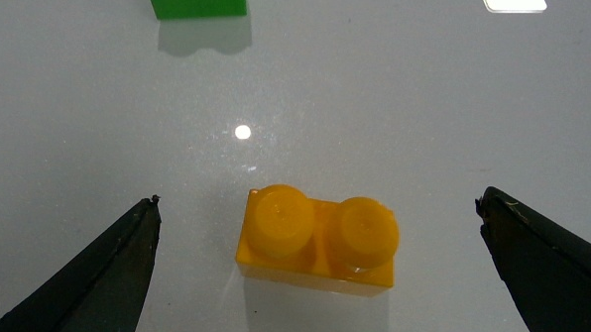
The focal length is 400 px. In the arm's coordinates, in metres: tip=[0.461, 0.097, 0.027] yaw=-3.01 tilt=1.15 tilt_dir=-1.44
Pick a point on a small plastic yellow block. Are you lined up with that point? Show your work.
Small plastic yellow block: at (316, 240)
Spot straight below the gripper: (292, 251)
Gap right in the image ≈ 0.011 m
Gap up in the image ≈ 0.008 m
Image right, in the arm's axes = (cos(yaw), sin(yaw)) = (cos(-3.01), sin(-3.01)) = (-0.991, -0.131)
Image up, in the arm's axes = (-sin(yaw), cos(yaw)) = (0.131, -0.991)
Move = gap right × image right + gap up × image up = 0.011 × (-0.991, -0.131) + 0.008 × (0.131, -0.991) = (-0.010, -0.009) m
Goal = tip + move = (0.461, 0.097) + (-0.010, -0.009) = (0.451, 0.088) m
Length of the move = √((-0.010)² + (-0.009)²) = 0.013 m
Lined up (within 0.02 m)? 0.013 < 0.02, so yes
